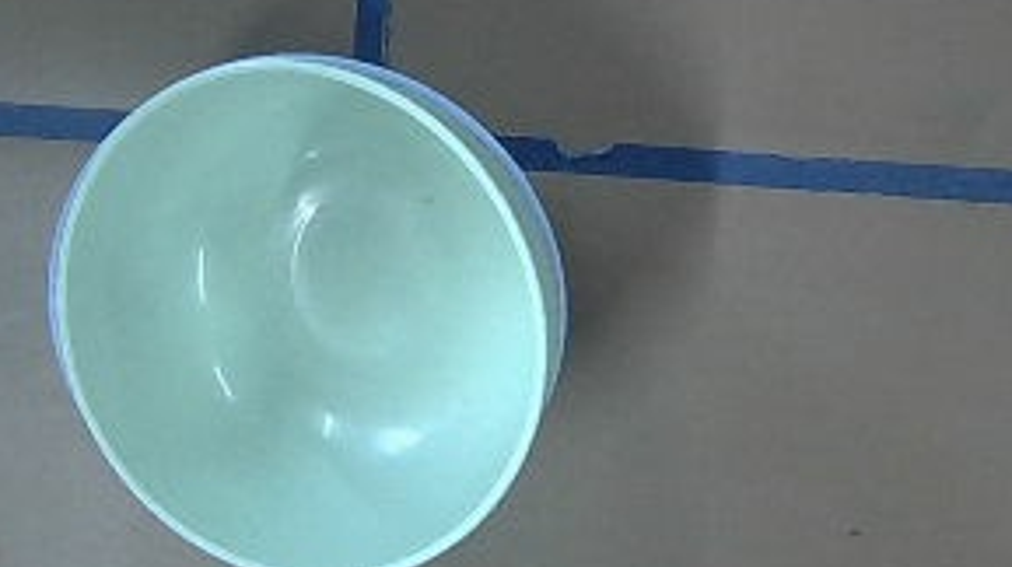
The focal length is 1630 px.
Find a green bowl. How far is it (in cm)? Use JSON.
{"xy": [306, 295], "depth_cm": 47.5}
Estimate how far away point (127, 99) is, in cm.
47.4
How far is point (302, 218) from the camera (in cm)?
47.0
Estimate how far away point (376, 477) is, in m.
0.460
